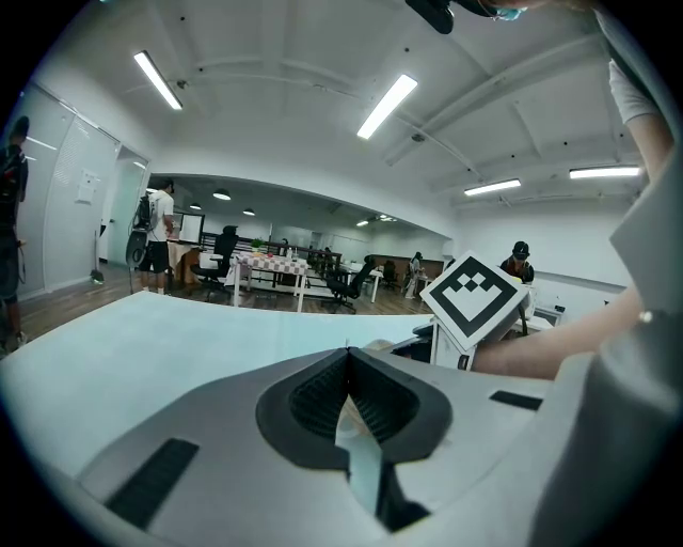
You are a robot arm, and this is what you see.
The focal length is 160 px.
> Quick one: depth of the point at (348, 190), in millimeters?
3162 millimeters
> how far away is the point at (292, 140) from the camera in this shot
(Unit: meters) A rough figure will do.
2.62 meters
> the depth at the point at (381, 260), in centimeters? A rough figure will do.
531 centimeters
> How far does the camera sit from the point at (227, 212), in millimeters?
4245 millimeters
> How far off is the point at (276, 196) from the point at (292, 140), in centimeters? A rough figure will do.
207 centimeters
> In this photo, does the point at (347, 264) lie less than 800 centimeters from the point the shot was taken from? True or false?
True
